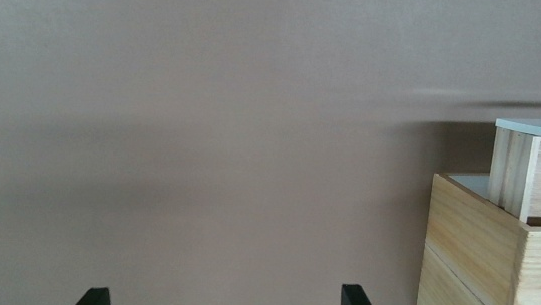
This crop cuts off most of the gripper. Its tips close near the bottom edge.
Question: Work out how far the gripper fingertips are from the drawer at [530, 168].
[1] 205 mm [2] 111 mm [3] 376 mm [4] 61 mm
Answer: 3

